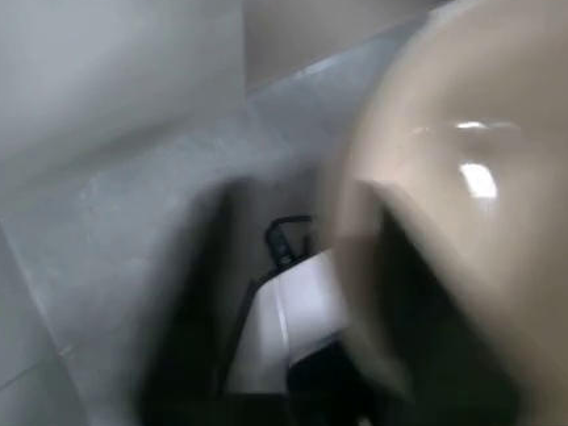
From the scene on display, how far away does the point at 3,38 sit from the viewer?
0.232m

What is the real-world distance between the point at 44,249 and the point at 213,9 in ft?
1.772

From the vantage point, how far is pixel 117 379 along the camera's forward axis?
69.3 cm

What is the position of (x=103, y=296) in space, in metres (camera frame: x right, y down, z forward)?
(-0.296, 0.136, 0.687)

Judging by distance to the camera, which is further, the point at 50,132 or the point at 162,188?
the point at 162,188

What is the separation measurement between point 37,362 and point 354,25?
2.198 ft

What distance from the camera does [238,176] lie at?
71.2 cm

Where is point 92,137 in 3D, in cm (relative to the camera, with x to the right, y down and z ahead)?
(-20.4, -8.1, 44.6)

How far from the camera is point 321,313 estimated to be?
48.7 centimetres

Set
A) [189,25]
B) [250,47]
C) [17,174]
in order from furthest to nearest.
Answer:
[250,47] → [17,174] → [189,25]

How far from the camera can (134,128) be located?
0.482 metres

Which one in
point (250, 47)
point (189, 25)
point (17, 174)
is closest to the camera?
point (189, 25)

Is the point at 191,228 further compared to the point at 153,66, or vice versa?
the point at 191,228

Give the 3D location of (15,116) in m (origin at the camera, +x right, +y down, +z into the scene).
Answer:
(-0.210, -0.076, 0.323)

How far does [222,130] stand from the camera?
71.2 cm

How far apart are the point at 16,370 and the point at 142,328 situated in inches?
7.37

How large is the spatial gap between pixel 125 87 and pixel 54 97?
63 mm

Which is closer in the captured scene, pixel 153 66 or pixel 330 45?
pixel 153 66

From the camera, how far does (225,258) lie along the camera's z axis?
0.710 meters

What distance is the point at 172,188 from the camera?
70.1 cm

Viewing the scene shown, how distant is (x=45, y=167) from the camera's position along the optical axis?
0.466m

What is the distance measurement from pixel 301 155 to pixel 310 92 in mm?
108

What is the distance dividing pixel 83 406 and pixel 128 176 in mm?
386
